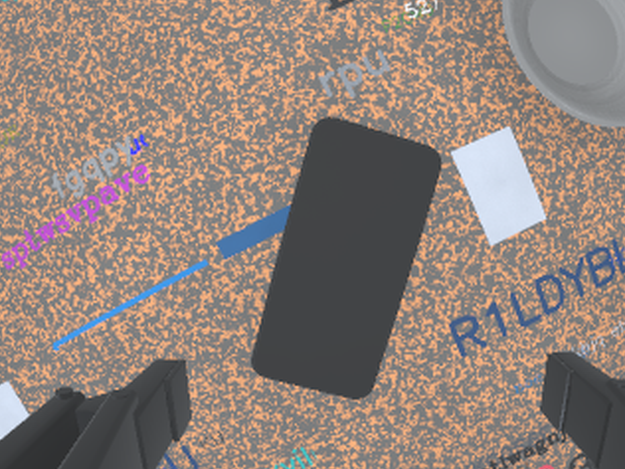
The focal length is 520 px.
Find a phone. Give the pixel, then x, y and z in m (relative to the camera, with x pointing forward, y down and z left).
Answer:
(345,258), at (0.287, 0.013, -0.018)

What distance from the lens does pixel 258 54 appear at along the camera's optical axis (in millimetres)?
282

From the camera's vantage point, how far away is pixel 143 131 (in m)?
0.286

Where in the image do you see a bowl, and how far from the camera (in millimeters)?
(592, 26), 274 millimeters

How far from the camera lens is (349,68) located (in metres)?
0.283

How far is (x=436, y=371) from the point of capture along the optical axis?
30.3 cm

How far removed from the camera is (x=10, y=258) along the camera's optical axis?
0.294 m

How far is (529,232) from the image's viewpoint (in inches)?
11.55

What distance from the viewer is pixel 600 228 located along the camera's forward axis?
0.961 feet

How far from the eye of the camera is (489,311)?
0.299m
